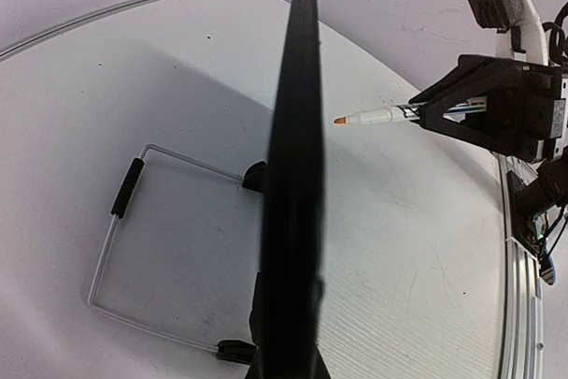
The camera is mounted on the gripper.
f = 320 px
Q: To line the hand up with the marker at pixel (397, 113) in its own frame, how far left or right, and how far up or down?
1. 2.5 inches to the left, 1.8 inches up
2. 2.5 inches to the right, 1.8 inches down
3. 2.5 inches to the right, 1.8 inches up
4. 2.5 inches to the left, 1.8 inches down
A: 3
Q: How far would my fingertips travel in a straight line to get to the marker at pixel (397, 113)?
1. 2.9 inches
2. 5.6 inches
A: 2
